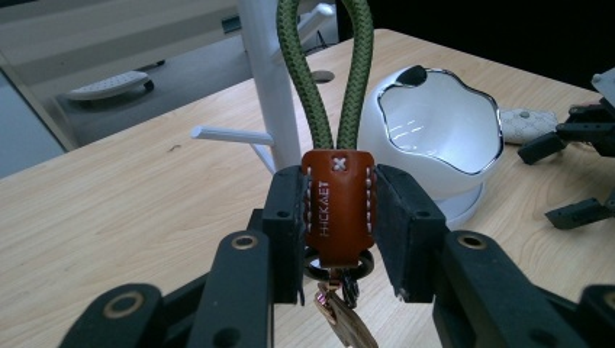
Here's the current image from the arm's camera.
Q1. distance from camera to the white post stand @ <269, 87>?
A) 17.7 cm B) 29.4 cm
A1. A

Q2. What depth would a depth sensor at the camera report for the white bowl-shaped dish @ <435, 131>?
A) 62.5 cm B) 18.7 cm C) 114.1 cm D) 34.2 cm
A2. D

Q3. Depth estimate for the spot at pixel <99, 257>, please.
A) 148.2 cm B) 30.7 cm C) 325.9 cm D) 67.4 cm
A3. B

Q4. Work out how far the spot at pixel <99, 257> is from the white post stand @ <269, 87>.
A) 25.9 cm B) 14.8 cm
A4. A

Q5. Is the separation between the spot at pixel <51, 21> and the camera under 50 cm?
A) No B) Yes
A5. A

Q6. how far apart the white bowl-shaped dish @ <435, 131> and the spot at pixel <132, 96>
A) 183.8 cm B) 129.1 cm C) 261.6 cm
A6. A

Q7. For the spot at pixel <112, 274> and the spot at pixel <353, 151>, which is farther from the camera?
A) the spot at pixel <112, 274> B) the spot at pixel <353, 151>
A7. A

